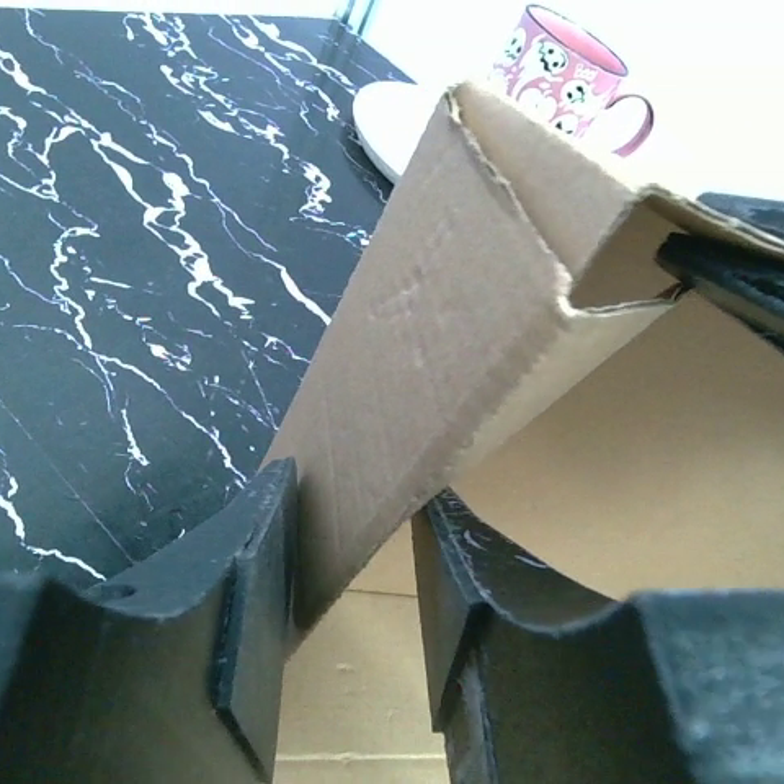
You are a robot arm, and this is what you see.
[request] you're the gripper. is the pink patterned ceramic mug less than 86 cm from your fingertips? Answer in JSON.
[reply] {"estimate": true}
